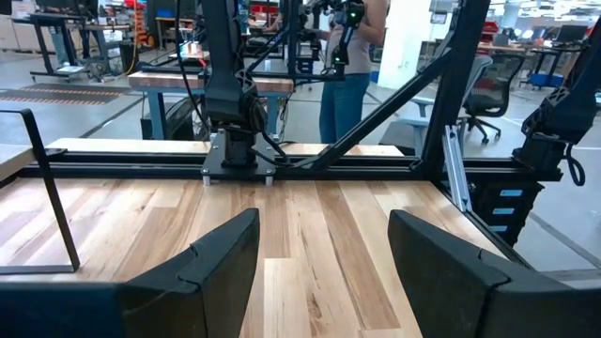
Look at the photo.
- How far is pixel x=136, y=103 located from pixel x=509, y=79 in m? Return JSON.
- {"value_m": 4.24}
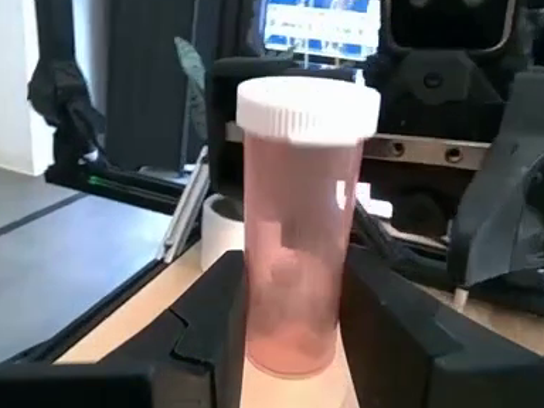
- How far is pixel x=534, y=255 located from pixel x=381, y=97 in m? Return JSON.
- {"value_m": 0.07}
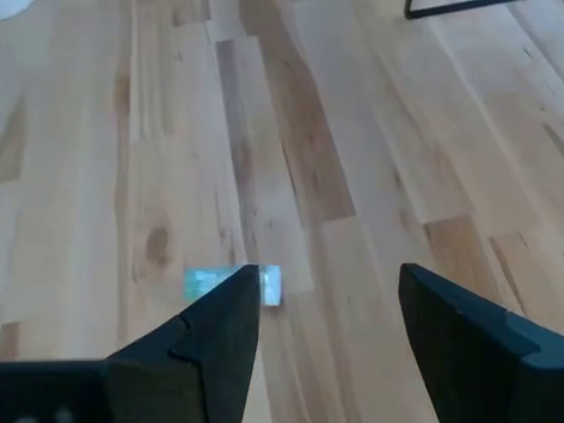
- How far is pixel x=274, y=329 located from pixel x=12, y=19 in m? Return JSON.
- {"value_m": 0.46}
